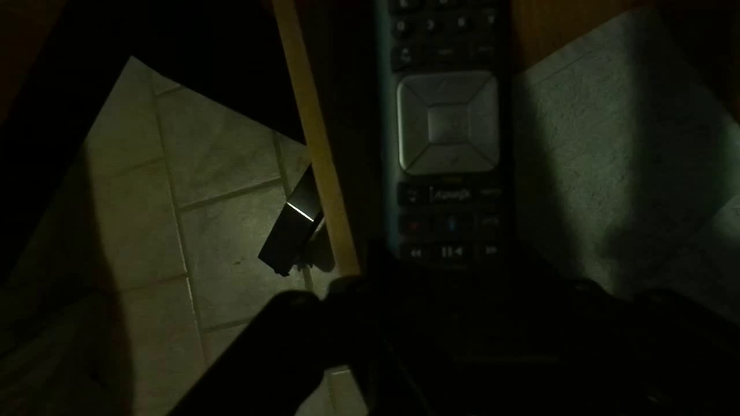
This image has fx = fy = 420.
<question>What distance separates the pale flat sheet near (590, 144) from the camera? Give it in cm. Return JSON.</question>
<answer>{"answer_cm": 27.9}</answer>
<question>Is it the remote near (448, 127) or the open drawer near (320, 162) that's farther from the camera? Return JSON.</question>
<answer>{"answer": "open drawer"}</answer>
<question>If you measured from the camera, would the spot at (492, 53) or the spot at (177, 182) be closer? Return JSON.</question>
<answer>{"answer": "spot at (492, 53)"}</answer>
<question>Estimate the camera's range to the spot at (291, 163). Give it in cm. Return JSON.</question>
<answer>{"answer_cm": 99.6}</answer>
